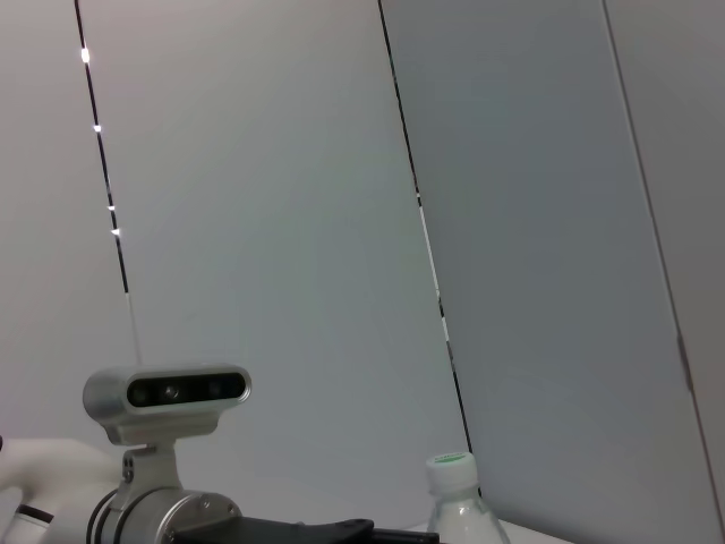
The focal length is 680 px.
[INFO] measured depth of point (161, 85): 855 millimeters
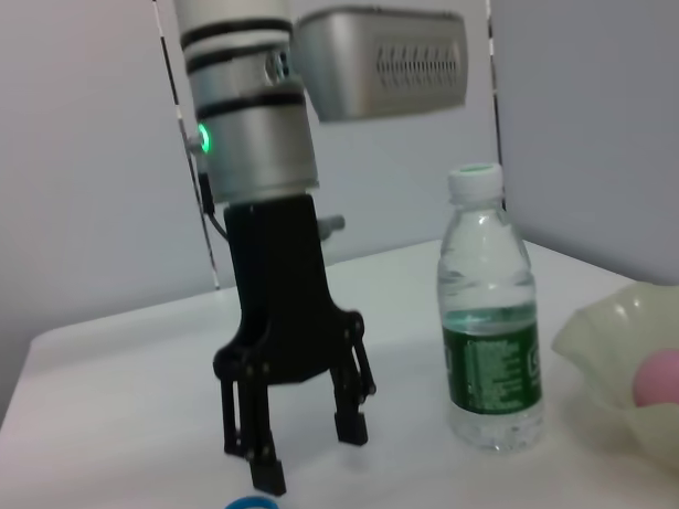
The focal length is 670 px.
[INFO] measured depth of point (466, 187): 385 millimeters
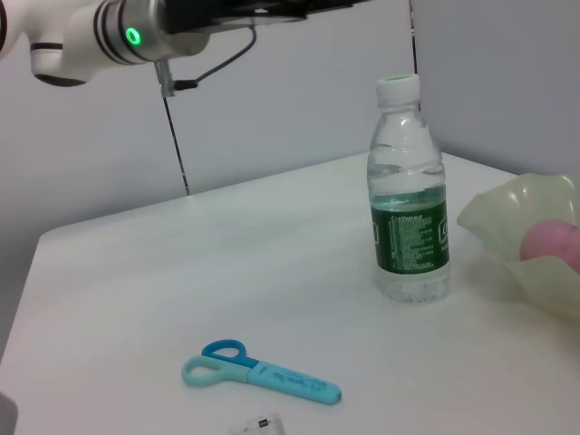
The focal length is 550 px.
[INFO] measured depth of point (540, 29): 618 millimeters
